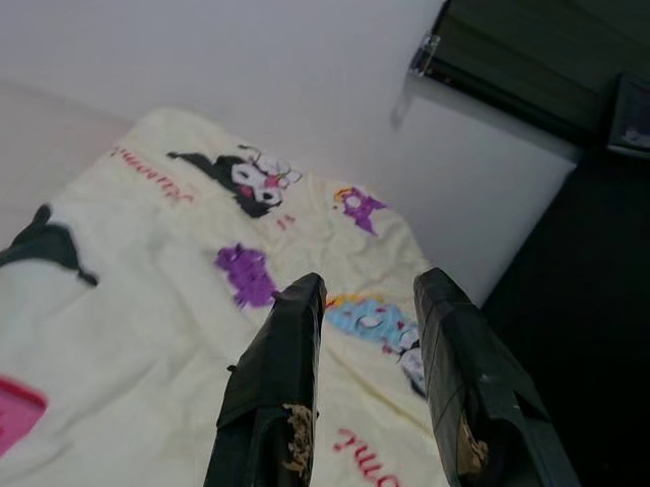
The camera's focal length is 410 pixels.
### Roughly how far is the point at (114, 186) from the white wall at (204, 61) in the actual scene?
Around 414 millimetres, point to point.

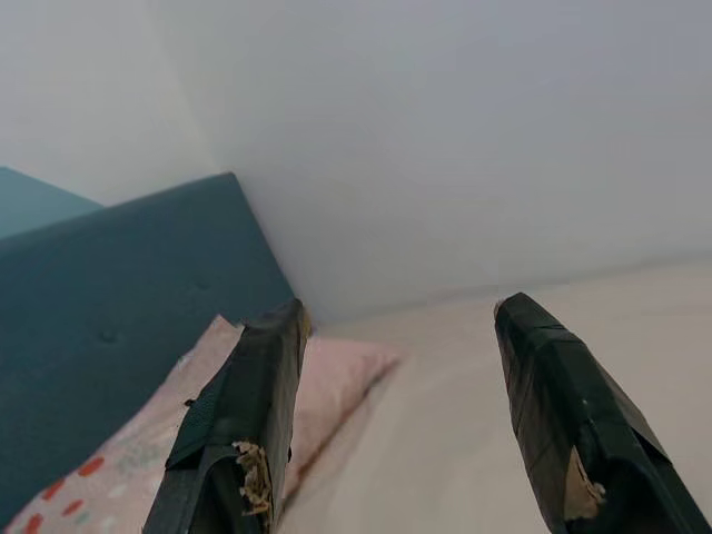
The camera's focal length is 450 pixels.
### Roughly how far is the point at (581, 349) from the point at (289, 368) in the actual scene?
Around 52 millimetres, point to point.

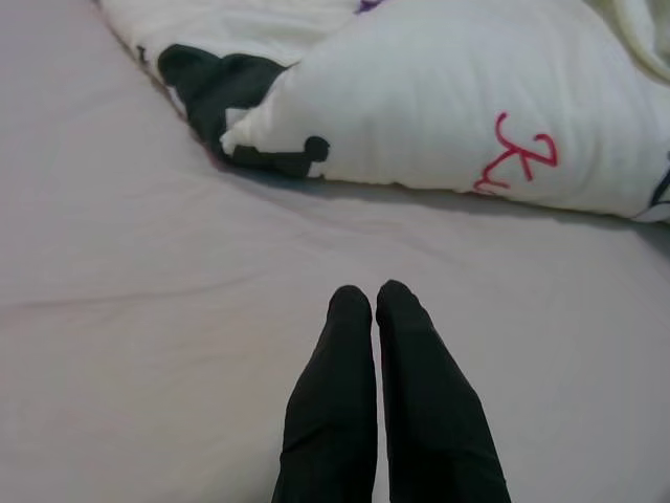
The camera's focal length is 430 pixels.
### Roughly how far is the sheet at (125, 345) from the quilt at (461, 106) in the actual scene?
Around 236 millimetres, point to point.

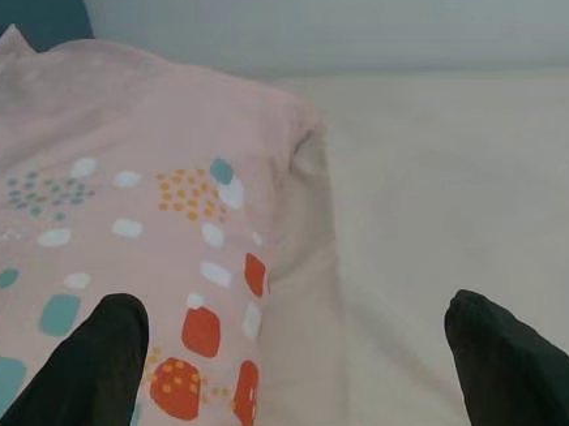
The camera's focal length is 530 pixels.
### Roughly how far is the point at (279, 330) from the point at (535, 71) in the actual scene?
Around 636 millimetres, point to point.

